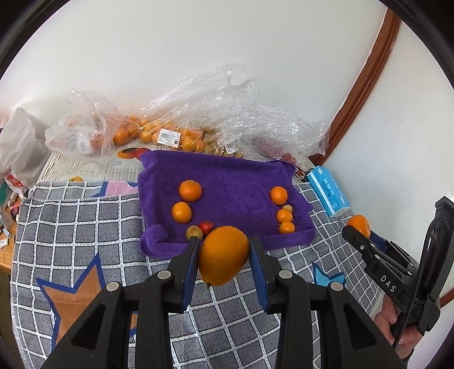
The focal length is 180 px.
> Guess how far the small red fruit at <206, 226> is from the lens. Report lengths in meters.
I'd say 0.271 m.
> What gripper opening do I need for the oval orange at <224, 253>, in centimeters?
I'd put it at 2.8 cm.
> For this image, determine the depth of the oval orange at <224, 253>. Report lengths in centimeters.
I'd say 9.8 cm.
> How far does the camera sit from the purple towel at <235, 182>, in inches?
Its depth is about 15.5 in.
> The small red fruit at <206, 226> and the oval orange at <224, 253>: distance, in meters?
Close to 0.176 m.
